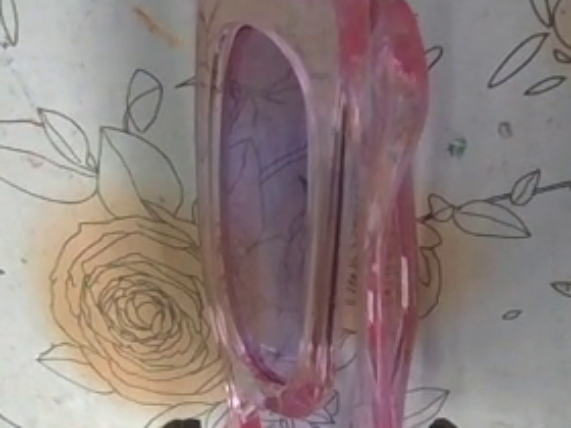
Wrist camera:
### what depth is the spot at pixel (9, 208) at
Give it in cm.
About 15.9 cm

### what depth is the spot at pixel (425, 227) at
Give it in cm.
About 14.2 cm

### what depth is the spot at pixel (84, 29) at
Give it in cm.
About 14.1 cm

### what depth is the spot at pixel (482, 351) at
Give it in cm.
About 14.9 cm

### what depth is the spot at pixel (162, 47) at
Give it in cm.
About 13.9 cm

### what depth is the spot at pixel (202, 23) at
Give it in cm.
About 13.4 cm

